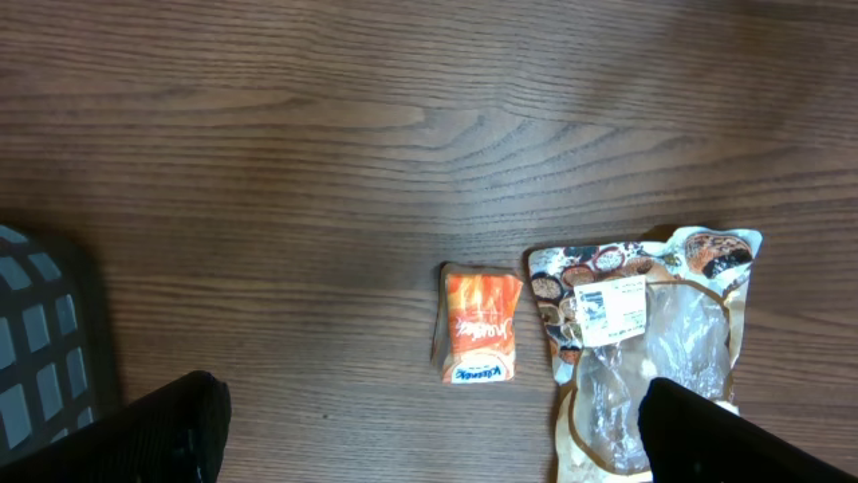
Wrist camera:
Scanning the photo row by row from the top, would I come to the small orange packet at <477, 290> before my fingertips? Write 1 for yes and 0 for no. 1.
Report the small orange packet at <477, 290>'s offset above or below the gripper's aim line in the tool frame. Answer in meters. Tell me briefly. It's 0.077 m down.
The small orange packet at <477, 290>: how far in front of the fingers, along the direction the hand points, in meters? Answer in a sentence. The remaining forward travel before the fingers are even with the small orange packet at <477, 290> is 0.165 m.
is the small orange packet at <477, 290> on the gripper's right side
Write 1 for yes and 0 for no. 1
